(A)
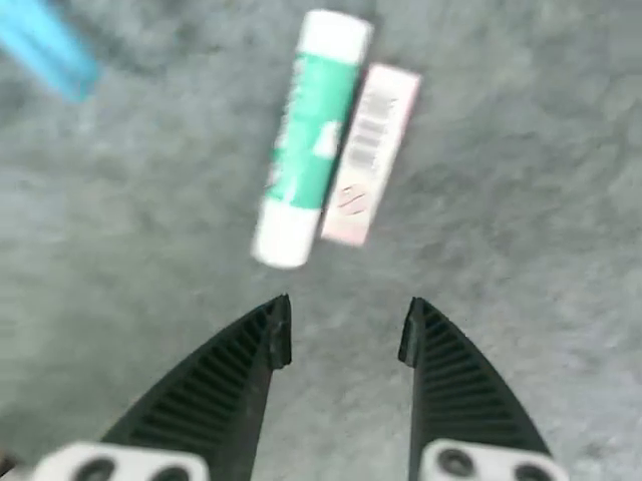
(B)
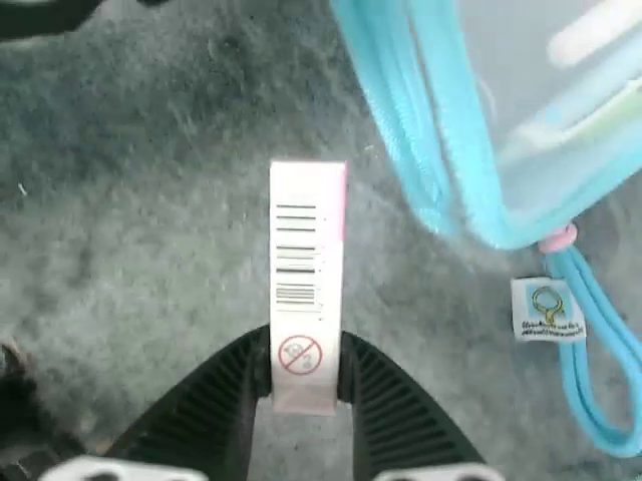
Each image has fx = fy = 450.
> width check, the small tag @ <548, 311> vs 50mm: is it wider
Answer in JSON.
{"answer": false}
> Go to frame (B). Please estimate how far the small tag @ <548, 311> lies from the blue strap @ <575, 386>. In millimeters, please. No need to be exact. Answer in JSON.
{"answer_mm": 44}
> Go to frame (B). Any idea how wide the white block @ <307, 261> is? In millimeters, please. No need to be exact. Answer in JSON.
{"answer_mm": 17}
